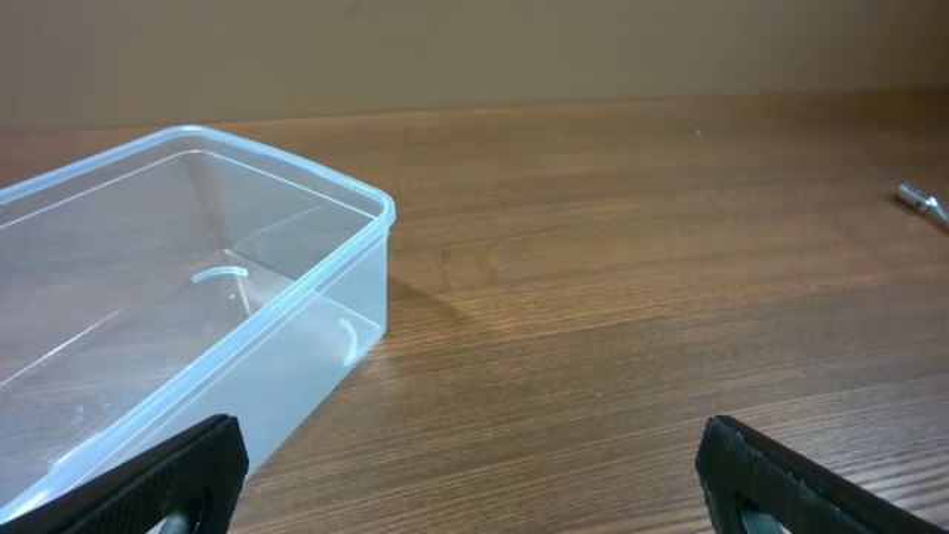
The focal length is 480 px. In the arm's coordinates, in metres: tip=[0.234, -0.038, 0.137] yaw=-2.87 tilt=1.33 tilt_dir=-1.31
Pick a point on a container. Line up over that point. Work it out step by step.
Container: pixel (193, 246)
Where the gripper would land: below the image
Error right in the image ≈ -0.203 m
Error up in the image ≈ 0.231 m
Image right, in the arm's axes = (cos(yaw), sin(yaw)) = (cos(-2.87), sin(-2.87)) = (-0.963, -0.268)
Image up, in the arm's axes = (-sin(yaw), cos(yaw)) = (0.268, -0.963)
Move = error right × image right + error up × image up = -0.203 × (-0.963, -0.268) + 0.231 × (0.268, -0.963) = (0.257, -0.168) m
Goal = tip + move = (0.234, -0.038) + (0.257, -0.168) = (0.491, -0.206) m
Length of the move = √(0.257² + (-0.168)²) = 0.307 m
Lined up to begin with (within 0.02 m)? 0.307 ≥ 0.02, so no
